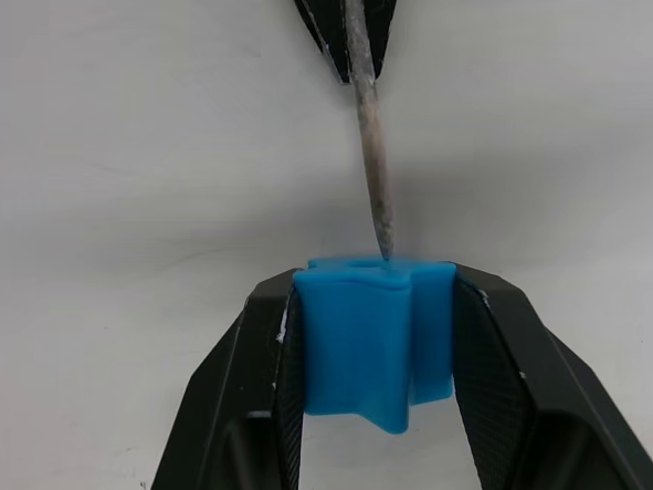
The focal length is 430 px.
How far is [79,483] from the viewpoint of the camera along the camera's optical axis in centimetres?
10.9

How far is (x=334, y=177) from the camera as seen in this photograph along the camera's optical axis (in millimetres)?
100

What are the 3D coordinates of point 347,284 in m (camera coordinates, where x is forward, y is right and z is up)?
(0.080, 0.004, -0.007)

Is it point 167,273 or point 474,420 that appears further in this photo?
point 167,273

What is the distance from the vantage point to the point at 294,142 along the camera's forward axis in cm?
9.9

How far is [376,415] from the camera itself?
82 mm

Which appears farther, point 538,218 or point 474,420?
point 538,218

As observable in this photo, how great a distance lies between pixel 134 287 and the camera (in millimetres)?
103

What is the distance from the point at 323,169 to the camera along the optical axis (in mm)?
100

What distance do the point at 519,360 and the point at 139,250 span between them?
0.084 m

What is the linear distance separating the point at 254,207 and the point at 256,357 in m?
0.045

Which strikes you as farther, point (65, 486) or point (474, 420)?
point (65, 486)

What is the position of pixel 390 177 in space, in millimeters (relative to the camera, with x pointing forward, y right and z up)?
(97, 14, 15)

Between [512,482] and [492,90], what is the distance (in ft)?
0.262

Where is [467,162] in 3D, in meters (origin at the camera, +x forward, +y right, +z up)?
(0.099, 0.033, 0.019)

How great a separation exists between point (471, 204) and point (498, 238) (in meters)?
0.011

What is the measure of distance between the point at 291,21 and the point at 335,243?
5.1cm

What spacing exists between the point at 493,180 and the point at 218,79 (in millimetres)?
68

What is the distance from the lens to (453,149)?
9.8cm

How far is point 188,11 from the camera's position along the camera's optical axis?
97mm

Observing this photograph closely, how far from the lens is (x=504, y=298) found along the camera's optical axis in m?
0.072
